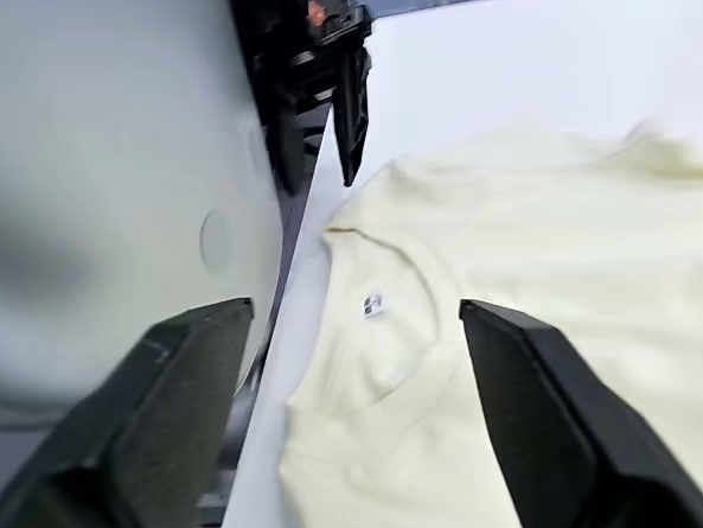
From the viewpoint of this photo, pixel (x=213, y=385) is 8 cm away.
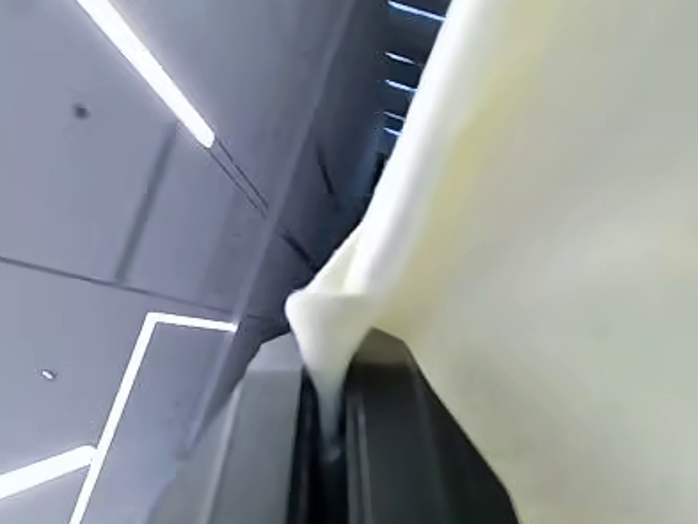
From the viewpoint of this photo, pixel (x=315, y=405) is 7 cm away.
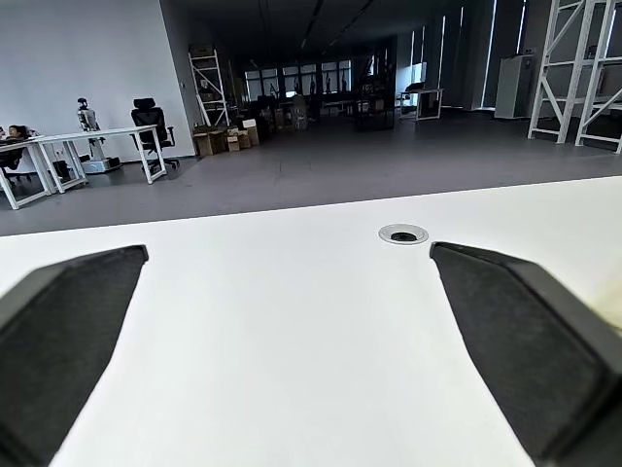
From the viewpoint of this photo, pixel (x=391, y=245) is 40 cm away.
